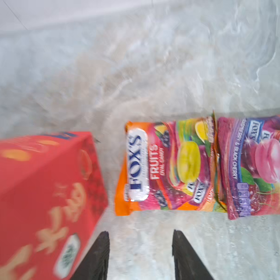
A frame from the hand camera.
[request] how far sideways is the orange packet at 166,166 from the tool tip
[reply] 37 mm right
[request] How far does the hand have to reach forward to get level with the orange packet at 166,166?
[reply] 117 mm
